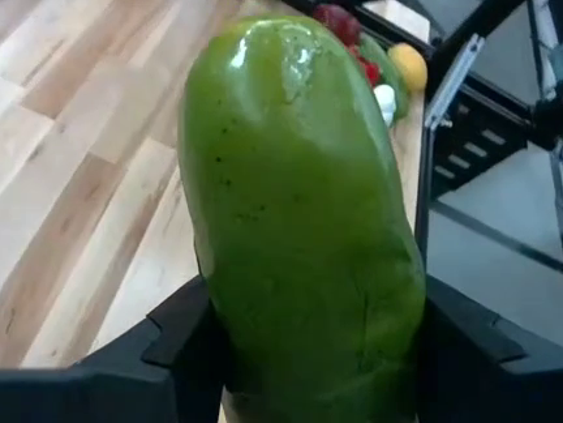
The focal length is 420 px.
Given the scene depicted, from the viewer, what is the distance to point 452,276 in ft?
6.192

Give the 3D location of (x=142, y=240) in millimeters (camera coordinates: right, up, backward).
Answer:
(-139, -29, -419)

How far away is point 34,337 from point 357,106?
14.56 inches

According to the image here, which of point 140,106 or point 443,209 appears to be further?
point 443,209

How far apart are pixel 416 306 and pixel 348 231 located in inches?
0.85

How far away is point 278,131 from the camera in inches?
2.75

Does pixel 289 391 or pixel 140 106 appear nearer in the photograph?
pixel 289 391

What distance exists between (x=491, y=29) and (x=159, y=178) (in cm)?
53.8

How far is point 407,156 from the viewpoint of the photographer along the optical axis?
637 millimetres

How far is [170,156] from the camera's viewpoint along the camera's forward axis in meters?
0.473

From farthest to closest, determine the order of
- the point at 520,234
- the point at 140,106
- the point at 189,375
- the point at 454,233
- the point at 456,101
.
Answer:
the point at 520,234
the point at 454,233
the point at 456,101
the point at 140,106
the point at 189,375

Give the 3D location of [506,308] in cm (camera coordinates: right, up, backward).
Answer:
(102.9, -44.5, -194.0)

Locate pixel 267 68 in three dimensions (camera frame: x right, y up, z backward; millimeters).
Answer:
(-2, 24, -71)

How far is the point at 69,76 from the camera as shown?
1.521 feet

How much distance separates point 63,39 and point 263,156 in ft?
1.690

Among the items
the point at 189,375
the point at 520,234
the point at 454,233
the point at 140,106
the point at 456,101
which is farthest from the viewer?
the point at 520,234

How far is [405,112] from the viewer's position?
2.081ft

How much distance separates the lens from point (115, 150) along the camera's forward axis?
1.470ft

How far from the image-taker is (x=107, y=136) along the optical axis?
45.2cm

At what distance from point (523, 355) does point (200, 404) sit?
0.173ft

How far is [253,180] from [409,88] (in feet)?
2.152

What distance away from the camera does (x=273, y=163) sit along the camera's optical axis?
0.071 m

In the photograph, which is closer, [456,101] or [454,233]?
[456,101]
